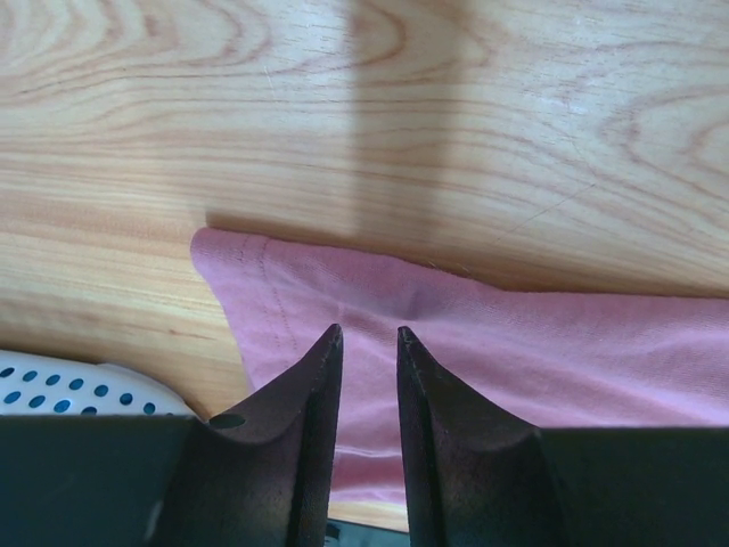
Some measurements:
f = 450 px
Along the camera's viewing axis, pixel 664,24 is 3 inches out.
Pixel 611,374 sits 6 inches from the camera.
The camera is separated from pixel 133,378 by 8 inches.
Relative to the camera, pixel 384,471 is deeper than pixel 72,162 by 4 inches.
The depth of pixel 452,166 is 4 inches.
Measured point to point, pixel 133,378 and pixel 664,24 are 9 inches apart.
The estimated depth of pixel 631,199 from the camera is 4 inches.
